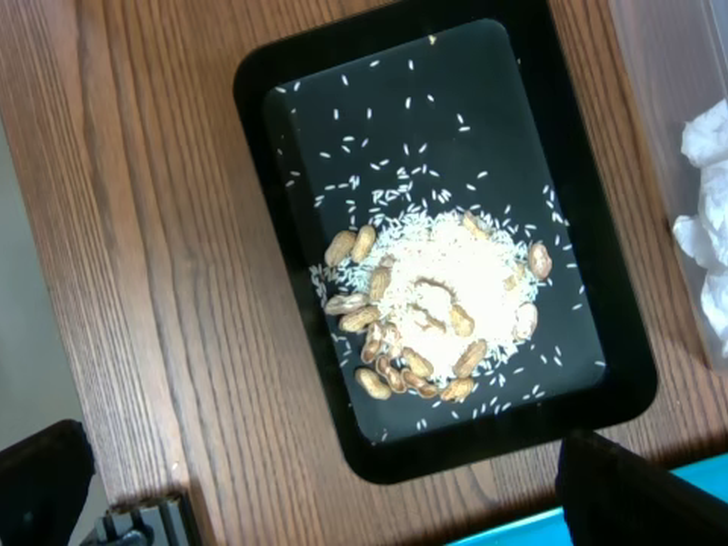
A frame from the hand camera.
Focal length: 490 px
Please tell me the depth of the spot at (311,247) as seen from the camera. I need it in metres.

That's 0.325 metres.

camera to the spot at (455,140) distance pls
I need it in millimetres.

It's roughly 325 millimetres from the lens.

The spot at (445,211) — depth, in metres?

0.325 metres or so.

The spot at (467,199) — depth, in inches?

It's about 12.8 inches away.

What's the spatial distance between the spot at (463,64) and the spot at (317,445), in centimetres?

Straight line: 26.9 centimetres.

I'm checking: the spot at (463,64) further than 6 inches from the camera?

yep

